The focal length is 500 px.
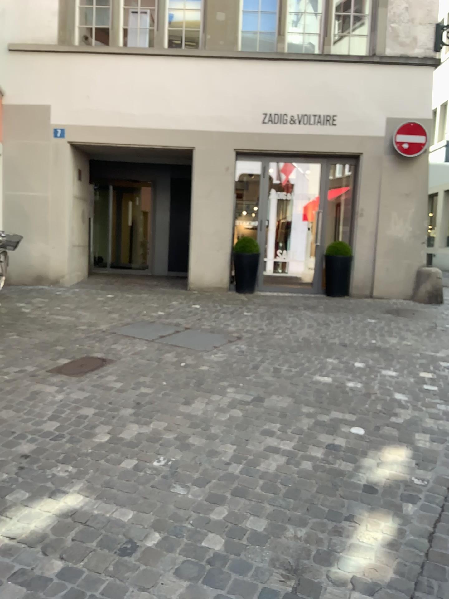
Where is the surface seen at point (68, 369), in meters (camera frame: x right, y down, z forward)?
(-1.33, 0.61, 4.23)

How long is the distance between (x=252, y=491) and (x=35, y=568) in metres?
1.03

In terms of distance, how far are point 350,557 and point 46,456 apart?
5.52ft

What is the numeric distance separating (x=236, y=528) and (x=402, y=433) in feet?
4.87

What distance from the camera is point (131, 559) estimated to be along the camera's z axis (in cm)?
199

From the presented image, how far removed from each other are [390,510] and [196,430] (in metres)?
1.24

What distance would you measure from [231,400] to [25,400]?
147cm

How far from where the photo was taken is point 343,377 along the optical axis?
4.26 m

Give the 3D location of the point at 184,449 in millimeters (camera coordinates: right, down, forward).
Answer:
(-235, 873, 2891)

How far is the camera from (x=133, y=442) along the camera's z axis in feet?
9.69

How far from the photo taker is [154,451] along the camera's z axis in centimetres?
285

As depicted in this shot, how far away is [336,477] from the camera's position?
264 cm

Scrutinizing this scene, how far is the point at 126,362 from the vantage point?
451 centimetres

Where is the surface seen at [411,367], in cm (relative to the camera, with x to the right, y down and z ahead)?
(168, 63, 452)

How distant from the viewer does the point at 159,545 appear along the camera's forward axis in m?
2.07

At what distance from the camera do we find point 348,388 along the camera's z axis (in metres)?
3.97

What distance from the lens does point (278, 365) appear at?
457 centimetres
